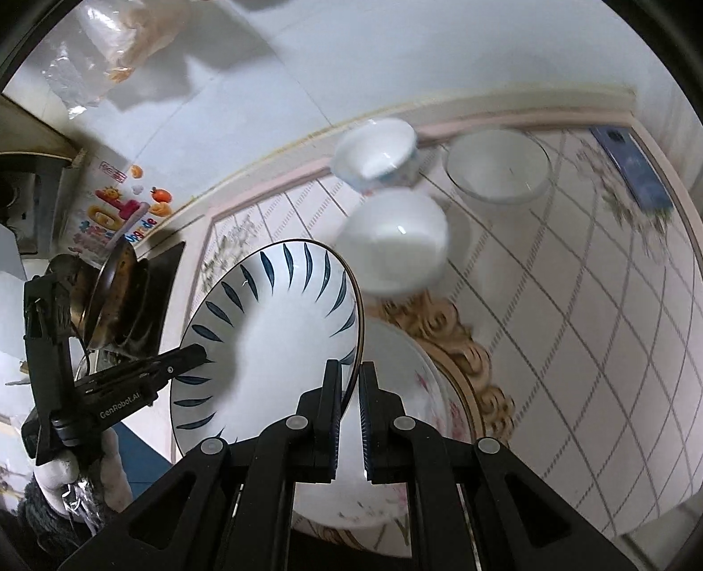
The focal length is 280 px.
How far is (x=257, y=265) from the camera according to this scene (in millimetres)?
206

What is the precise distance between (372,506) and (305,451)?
17.9 cm

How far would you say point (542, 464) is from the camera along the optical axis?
0.529 ft

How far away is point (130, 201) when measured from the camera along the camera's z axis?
530 millimetres

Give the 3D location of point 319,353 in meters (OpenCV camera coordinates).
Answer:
(-0.019, 0.041, 0.163)

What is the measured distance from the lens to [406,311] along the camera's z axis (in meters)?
0.281

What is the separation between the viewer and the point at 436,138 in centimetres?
35.2

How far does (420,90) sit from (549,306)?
0.331m

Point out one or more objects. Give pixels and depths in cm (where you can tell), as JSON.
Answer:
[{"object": "glass bowl", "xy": [497, 169]}, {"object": "plain white bowl", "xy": [395, 241], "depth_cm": 31.8}, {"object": "flowered plate", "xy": [422, 397], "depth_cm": 20.3}, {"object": "blue-patterned bowl", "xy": [377, 151], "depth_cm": 33.7}]

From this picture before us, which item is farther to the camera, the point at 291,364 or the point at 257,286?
the point at 257,286

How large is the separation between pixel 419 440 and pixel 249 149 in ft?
1.687

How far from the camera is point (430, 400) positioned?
0.637ft

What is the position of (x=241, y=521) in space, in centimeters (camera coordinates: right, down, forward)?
(-2.2, 4.8, 3.8)

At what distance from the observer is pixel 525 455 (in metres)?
0.173

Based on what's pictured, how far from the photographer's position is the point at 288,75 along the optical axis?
0.302 m

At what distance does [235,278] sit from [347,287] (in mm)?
107

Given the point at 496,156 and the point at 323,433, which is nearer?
the point at 323,433

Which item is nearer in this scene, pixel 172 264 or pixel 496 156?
pixel 496 156
